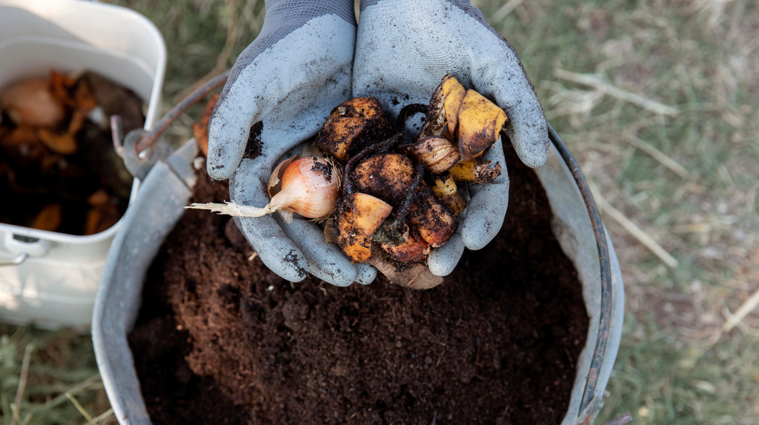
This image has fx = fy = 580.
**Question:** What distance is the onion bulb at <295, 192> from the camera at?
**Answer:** 37.5cm

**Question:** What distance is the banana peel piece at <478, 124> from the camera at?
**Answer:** 35.4cm

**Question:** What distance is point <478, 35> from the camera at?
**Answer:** 40.0cm

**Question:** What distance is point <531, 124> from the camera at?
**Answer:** 37.2cm

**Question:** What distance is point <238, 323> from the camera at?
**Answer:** 45.0cm

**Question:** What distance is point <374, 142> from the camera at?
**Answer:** 39.3cm

